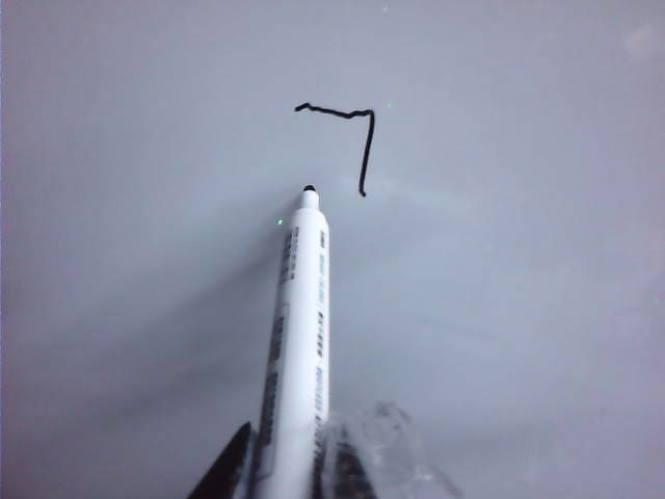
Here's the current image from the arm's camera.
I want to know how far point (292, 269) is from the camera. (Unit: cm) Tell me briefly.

Maybe 13.3 centimetres.

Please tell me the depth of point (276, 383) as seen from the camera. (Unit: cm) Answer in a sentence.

I'd say 10.5 centimetres.

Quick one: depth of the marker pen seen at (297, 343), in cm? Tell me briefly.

Depth: 11.3 centimetres.

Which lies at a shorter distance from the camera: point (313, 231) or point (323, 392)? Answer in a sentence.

Point (323, 392) is closer.

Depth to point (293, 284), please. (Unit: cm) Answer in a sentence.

It's roughly 12.9 centimetres from the lens.

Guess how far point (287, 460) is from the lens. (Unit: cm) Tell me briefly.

Estimated at 8.9 centimetres.

